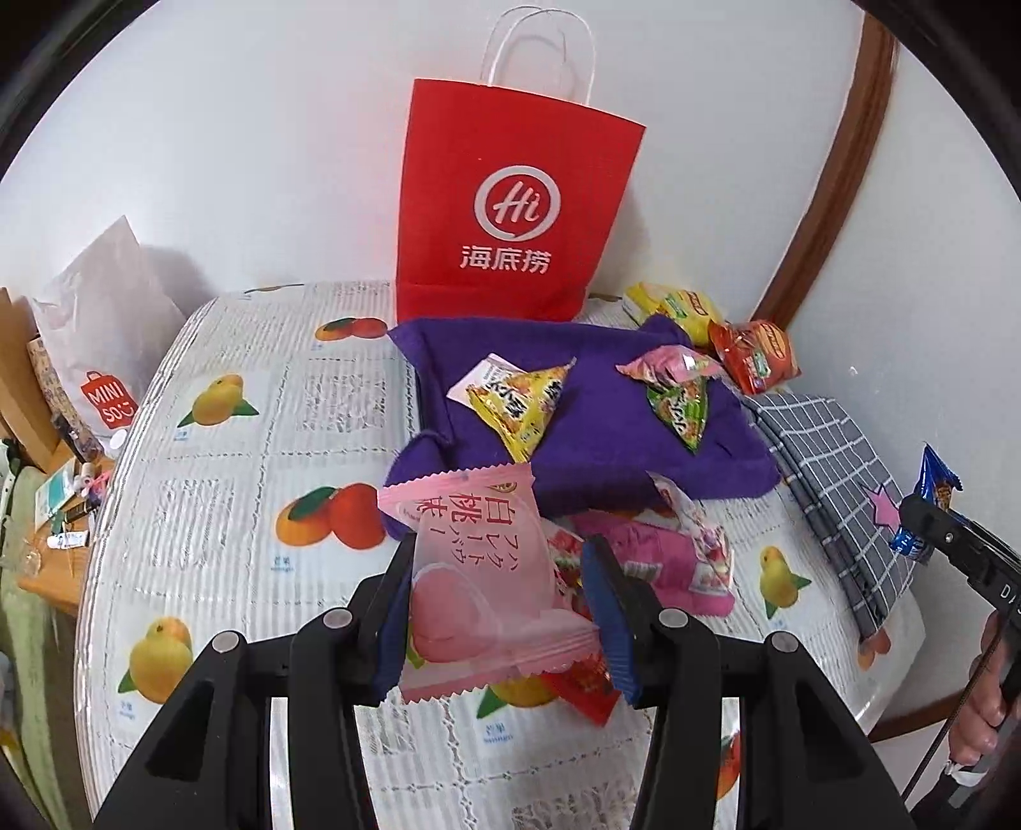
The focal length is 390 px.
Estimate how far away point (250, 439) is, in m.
0.283
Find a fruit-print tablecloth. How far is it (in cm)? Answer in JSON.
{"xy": [243, 460], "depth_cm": 26.9}
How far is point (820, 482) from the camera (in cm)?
33.5
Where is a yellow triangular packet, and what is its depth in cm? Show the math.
Location: (521, 399)
Edge pixels: (520, 372), (538, 443)
Apparent span = √((538 - 520)² + (443 - 372)²) = 73 px
Actual span ≈ 6.0 cm
Depth = focal length × actual span / apparent span = 390 × 6.0 / 73 = 32.1 cm
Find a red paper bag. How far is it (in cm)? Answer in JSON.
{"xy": [517, 205], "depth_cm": 33.5}
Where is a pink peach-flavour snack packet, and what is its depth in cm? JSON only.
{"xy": [485, 575], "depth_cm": 10.0}
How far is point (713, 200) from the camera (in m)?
0.467
